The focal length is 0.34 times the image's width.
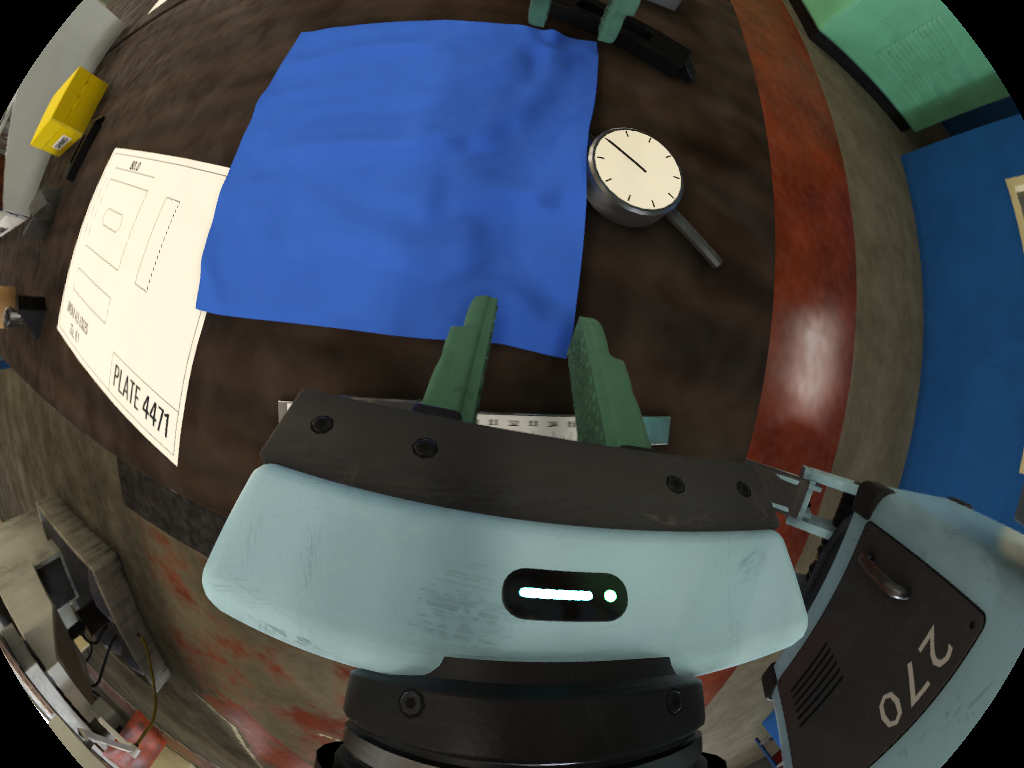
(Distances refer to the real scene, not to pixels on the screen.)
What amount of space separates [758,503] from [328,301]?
0.198 meters

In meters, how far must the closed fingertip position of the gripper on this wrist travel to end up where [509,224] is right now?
0.061

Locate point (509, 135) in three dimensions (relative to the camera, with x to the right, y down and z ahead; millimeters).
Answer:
(-1, -141, 162)

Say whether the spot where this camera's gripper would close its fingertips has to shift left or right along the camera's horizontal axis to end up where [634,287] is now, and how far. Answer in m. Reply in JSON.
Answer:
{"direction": "right", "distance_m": 0.057}

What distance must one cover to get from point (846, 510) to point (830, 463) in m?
1.330

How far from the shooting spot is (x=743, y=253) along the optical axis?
0.588 ft

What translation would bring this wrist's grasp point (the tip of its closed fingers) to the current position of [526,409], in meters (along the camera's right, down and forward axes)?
(-0.002, 0.038, 0.027)

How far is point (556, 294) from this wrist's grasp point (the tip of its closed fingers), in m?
0.030

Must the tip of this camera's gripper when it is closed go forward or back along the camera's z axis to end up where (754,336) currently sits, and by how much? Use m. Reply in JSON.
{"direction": "forward", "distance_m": 0.034}

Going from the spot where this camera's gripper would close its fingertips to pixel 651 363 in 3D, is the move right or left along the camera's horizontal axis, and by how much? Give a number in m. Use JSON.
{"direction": "right", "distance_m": 0.067}

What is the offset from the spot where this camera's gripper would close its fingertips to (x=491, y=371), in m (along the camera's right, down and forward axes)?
(-0.020, 0.019, 0.024)

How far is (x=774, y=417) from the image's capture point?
1.100 meters

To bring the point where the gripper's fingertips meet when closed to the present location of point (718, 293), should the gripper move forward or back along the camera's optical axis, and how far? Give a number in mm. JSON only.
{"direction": "forward", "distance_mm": 30}

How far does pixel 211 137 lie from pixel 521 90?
0.233 m

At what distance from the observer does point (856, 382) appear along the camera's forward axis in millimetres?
1138

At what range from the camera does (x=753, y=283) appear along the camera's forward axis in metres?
0.181

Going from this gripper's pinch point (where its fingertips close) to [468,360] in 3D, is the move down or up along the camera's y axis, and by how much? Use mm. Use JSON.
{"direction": "down", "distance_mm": 18}

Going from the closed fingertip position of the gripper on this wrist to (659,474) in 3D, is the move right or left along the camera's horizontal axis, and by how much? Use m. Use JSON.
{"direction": "right", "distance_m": 0.021}

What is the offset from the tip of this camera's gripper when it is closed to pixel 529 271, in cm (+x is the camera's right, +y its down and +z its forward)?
(-0.1, -3.1, 1.9)

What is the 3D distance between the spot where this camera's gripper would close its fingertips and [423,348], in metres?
0.059
